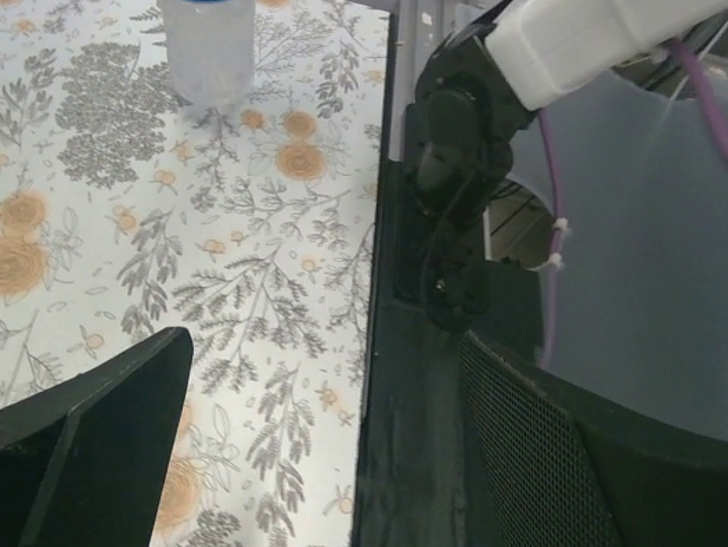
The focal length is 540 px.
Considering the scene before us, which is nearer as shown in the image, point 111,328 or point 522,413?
point 522,413

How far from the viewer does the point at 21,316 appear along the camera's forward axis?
0.31m

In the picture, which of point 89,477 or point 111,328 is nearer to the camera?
point 89,477

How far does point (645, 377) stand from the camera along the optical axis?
0.41 m

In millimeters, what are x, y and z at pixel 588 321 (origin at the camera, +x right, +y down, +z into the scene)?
(172, 37, 427)

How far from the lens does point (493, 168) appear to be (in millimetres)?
376

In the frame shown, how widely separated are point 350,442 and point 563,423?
0.847 feet

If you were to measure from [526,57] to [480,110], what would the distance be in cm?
4.1

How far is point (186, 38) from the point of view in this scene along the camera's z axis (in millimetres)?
353

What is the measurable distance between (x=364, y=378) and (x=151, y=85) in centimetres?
29.2

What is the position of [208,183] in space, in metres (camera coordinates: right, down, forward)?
(-0.116, -0.067, 0.397)

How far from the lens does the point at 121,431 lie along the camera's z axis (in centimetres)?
9.9

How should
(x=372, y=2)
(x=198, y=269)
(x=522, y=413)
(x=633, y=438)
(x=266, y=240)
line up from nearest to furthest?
(x=633, y=438), (x=522, y=413), (x=198, y=269), (x=266, y=240), (x=372, y=2)

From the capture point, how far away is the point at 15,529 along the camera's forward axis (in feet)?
0.21

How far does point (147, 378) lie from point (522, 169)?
435 mm

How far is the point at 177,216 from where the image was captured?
14.82 inches

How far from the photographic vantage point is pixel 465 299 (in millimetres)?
395

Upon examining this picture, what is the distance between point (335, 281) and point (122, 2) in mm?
331

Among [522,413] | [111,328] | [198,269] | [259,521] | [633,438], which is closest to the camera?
[633,438]

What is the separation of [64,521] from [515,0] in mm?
344

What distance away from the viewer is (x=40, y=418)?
0.263ft

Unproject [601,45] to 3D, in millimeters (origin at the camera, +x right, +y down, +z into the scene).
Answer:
(121, -117, 284)
